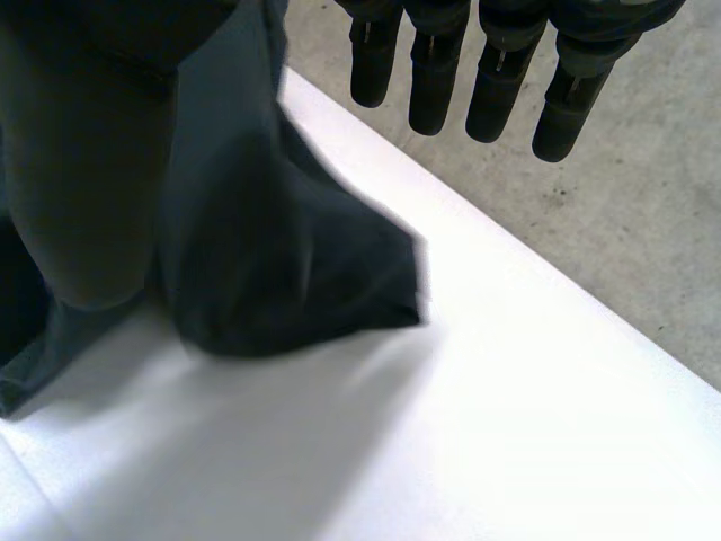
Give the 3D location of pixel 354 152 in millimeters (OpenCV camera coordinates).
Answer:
(-3, -144, 561)

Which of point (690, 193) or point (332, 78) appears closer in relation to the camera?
point (690, 193)

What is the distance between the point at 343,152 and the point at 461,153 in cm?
16.1

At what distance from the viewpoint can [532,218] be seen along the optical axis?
0.56m

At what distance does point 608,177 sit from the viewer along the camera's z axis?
0.51 m

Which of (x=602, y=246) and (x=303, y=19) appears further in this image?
(x=303, y=19)

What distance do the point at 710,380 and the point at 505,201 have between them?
314 mm

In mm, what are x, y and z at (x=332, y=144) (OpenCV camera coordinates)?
(-29, -152, 555)

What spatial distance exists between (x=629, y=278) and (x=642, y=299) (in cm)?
2.9

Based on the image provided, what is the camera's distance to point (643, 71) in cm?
46.6

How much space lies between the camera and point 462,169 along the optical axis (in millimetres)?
593

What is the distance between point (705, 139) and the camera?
455 mm

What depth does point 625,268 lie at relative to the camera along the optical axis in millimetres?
524

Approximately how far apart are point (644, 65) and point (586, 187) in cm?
13.6

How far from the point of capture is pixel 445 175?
607 millimetres

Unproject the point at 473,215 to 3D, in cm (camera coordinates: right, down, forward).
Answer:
(14.7, -6.4, 55.6)

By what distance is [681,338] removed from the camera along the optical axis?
1.687ft

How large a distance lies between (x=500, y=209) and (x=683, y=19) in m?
0.26

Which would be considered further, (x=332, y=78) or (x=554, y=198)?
(x=332, y=78)

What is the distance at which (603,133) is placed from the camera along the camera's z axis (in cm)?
50.0

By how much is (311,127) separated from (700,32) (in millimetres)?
423
